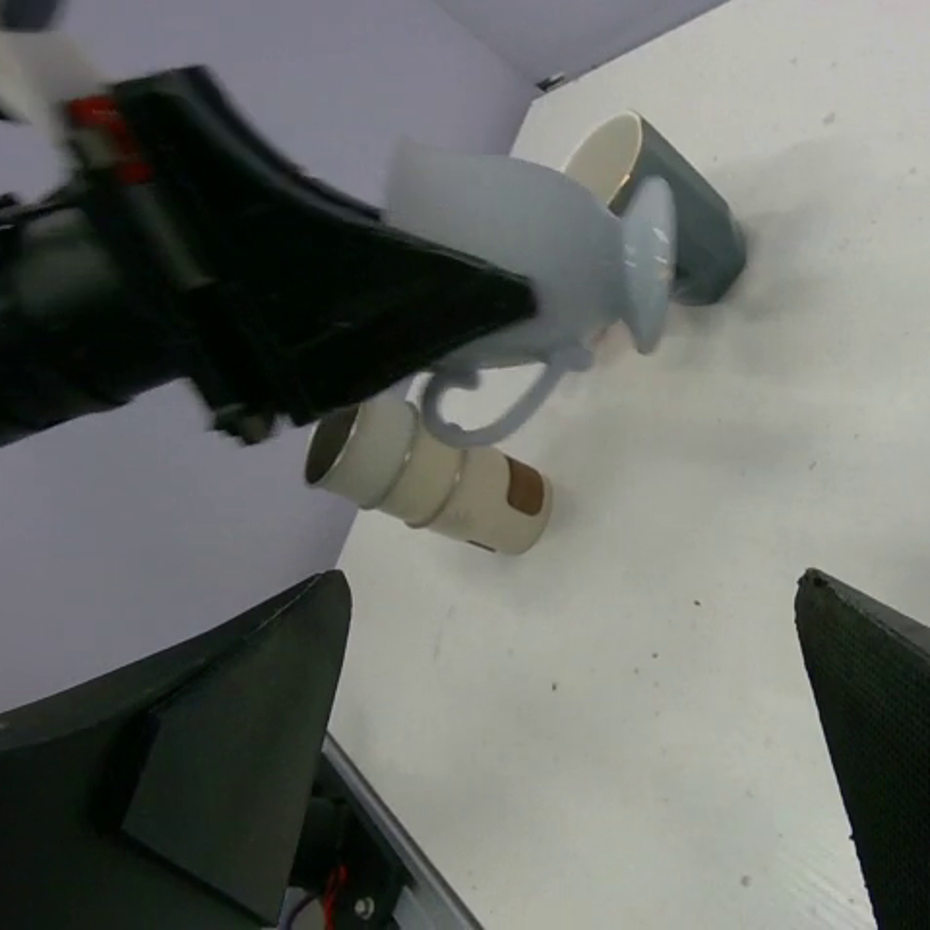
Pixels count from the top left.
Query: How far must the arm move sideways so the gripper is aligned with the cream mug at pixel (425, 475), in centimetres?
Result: Best guess: 9 centimetres to the left.
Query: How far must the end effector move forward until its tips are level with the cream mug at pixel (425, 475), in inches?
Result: Around 9 inches forward.
